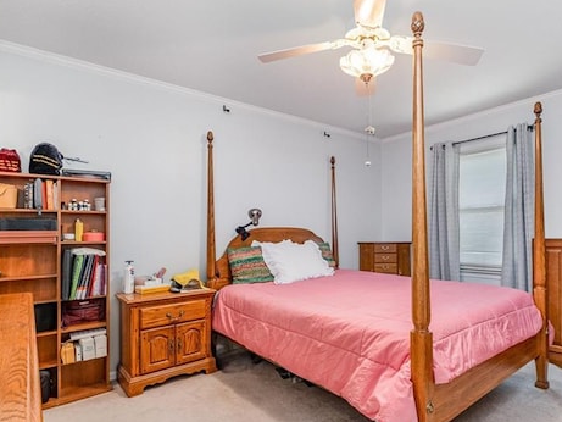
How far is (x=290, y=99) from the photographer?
11.7 feet

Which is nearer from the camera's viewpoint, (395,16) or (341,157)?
(395,16)

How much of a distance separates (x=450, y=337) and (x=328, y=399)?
1167 mm

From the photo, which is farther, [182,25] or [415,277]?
[182,25]

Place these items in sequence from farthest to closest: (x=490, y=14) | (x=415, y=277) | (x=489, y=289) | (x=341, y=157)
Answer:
(x=341, y=157), (x=489, y=289), (x=490, y=14), (x=415, y=277)

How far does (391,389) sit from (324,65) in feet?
7.79

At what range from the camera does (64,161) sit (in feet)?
9.45

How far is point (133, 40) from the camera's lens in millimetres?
2602

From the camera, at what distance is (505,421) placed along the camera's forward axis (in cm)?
196

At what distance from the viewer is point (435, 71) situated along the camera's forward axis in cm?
283

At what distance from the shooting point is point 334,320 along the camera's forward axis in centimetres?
190

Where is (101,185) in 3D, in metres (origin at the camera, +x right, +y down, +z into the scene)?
(-1.42, -0.19, 3.00)

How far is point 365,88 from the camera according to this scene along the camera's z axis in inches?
90.5

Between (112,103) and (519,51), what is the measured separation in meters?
3.23

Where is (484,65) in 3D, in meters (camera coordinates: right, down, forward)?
(1.63, -1.16, 2.64)

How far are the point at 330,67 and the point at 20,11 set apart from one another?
2022 millimetres

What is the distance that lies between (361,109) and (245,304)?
7.95 ft

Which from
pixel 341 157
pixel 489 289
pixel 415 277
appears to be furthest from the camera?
pixel 341 157

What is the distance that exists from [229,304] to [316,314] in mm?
1062

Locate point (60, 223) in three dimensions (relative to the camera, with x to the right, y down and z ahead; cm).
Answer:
(-153, 10, 265)

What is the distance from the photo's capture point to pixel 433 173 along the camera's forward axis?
405 centimetres

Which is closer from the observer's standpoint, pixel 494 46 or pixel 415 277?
pixel 415 277

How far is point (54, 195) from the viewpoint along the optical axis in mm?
2664
